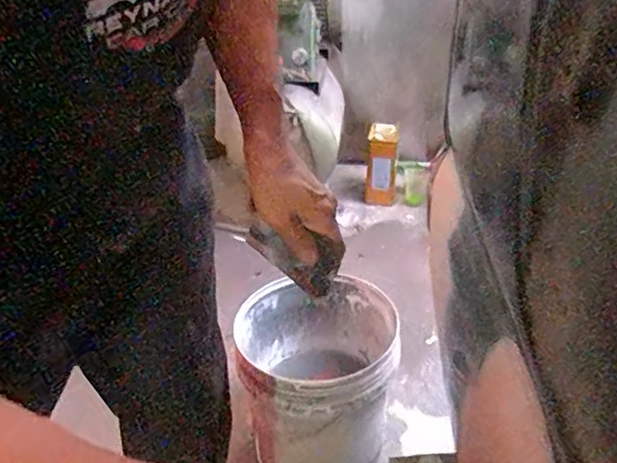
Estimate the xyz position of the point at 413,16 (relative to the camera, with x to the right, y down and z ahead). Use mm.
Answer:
(375, -765, 1964)

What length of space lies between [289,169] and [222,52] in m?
0.121

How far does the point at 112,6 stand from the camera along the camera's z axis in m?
0.274

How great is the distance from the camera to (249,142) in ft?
1.760

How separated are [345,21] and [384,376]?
4.995ft

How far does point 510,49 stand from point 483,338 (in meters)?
0.261

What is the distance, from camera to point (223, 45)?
50.1 cm

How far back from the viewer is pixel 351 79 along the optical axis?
2.137 m

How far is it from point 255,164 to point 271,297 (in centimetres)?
60.4

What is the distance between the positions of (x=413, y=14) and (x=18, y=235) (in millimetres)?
1823

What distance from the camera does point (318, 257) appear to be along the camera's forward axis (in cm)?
55.6

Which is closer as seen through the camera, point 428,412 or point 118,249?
point 118,249

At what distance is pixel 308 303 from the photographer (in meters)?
1.138

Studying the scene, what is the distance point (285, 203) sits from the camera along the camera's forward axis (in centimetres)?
54.5

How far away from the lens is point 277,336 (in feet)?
3.779

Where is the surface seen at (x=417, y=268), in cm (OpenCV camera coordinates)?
(34.7, 11.7, 177.0)

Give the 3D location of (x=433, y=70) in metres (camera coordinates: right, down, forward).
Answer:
(0.452, -0.579, 1.990)

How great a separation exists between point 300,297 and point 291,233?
0.595m

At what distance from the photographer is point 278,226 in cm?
55.6
